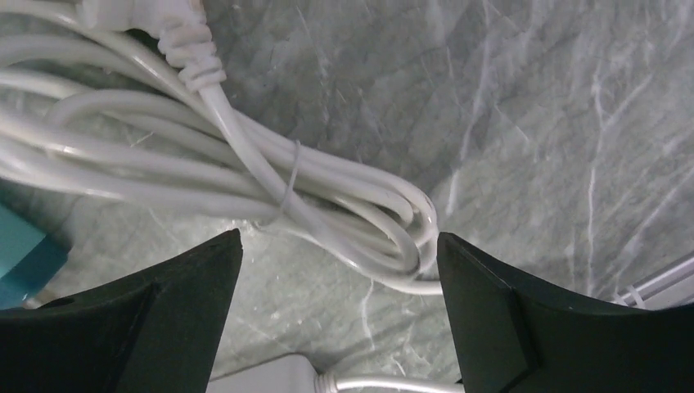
do i go right to grab the white power strip seen at column 285, row 376? Reply YES or NO.
NO

What's the depth to the white power strip seen at column 285, row 376?
It's about 201 mm away.

